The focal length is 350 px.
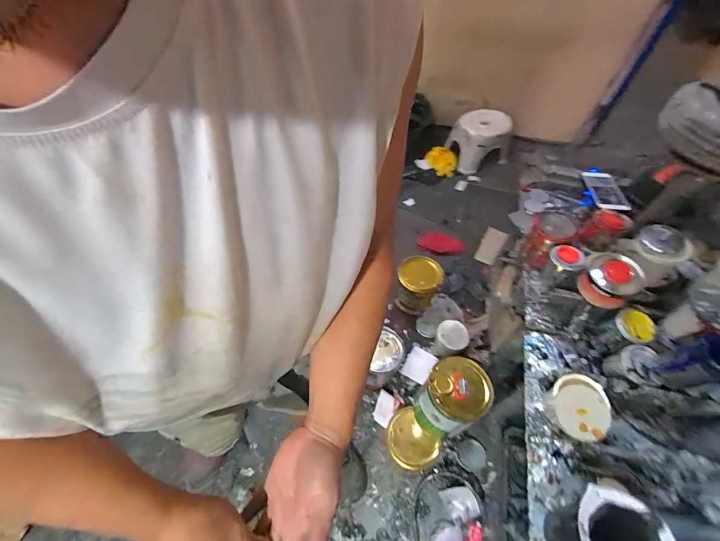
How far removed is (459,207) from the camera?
200.7cm

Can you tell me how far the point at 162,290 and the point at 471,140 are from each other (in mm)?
2120

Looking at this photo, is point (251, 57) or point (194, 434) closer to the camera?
point (251, 57)

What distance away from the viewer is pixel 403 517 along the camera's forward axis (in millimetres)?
1113

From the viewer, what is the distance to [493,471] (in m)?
1.070

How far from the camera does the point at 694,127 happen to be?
66.6 cm

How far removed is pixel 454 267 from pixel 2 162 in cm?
171.2

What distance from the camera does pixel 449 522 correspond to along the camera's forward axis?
1.088m

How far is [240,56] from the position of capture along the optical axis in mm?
158

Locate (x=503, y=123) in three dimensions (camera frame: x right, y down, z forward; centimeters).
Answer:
(81.2, -82.9, 198.0)

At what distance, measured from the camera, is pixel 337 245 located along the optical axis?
0.289 meters

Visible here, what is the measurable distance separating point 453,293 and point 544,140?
1.443 meters

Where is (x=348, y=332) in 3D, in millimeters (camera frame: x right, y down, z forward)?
(-13, 69, 395)

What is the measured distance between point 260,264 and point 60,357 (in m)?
0.134

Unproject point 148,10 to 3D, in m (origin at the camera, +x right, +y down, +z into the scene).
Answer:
(-0.079, -0.097, 0.131)

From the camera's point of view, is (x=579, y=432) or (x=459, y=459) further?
(x=459, y=459)

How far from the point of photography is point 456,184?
2061mm

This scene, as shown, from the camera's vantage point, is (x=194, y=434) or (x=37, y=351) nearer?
(x=37, y=351)

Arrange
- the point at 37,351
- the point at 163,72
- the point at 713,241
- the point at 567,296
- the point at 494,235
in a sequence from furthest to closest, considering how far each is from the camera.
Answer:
the point at 494,235 > the point at 713,241 > the point at 567,296 > the point at 37,351 > the point at 163,72

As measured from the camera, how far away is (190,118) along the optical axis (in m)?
0.162

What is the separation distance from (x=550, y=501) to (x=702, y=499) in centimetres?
23.8

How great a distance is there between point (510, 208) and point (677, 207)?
92.2 cm

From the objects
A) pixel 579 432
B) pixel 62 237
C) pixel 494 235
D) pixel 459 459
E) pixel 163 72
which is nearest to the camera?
pixel 163 72
